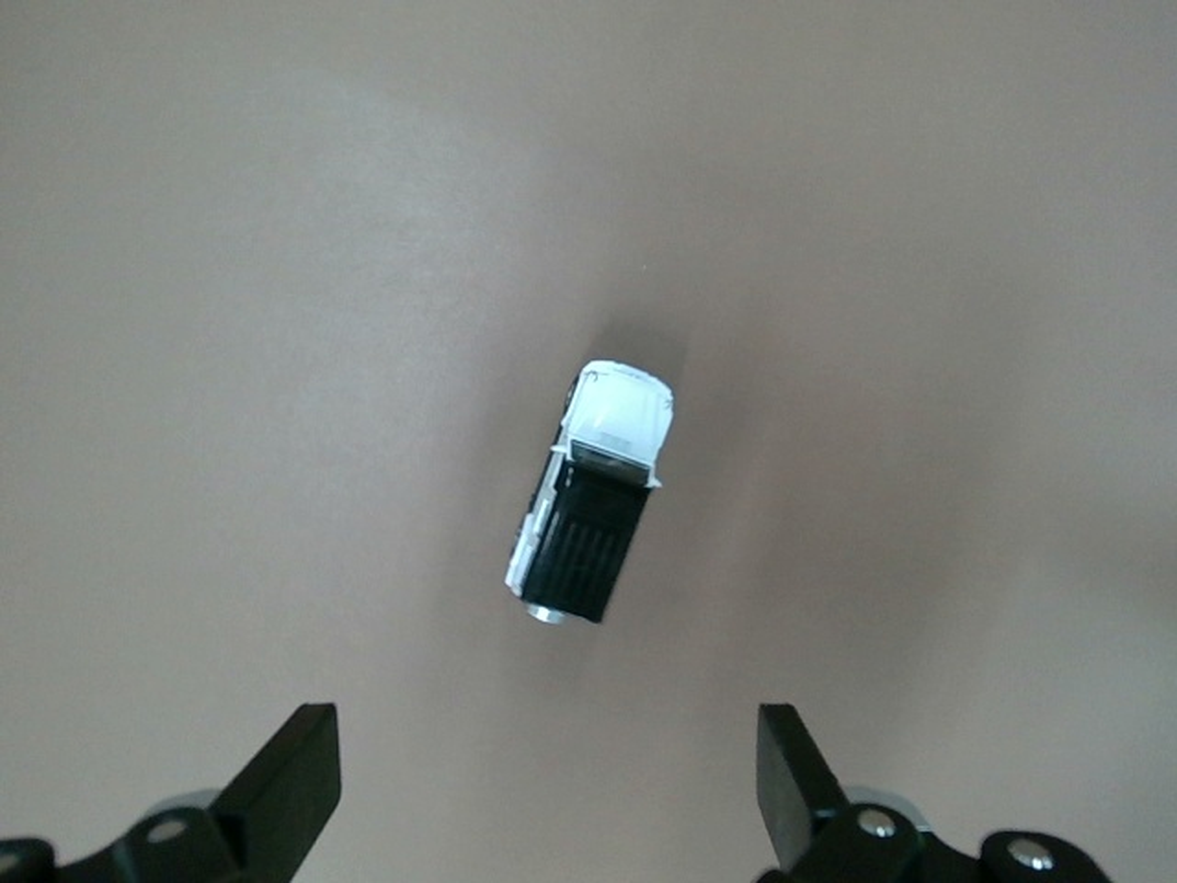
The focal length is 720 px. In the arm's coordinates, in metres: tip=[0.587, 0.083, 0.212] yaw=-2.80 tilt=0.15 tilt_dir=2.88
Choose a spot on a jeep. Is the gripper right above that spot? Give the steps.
Jeep: at (593, 495)
Where the gripper would land: (524, 498)
Error right in the image ≈ 0.032 m
Error up in the image ≈ 0.010 m
Image right, in the arm's axes = (cos(yaw), sin(yaw)) = (cos(-2.80), sin(-2.80)) = (-0.942, -0.335)
Image up, in the arm's axes = (-sin(yaw), cos(yaw)) = (0.335, -0.942)
Move = error right × image right + error up × image up = 0.032 × (-0.942, -0.335) + 0.010 × (0.335, -0.942) = (-0.027, -0.020) m
New position = tip + move = (0.587, 0.083) + (-0.027, -0.020) = (0.560, 0.063) m
Length of the move = √((-0.027)² + (-0.020)²) = 0.034 m
Lined up (within 0.02 m)? 0.034 ≥ 0.02, so no
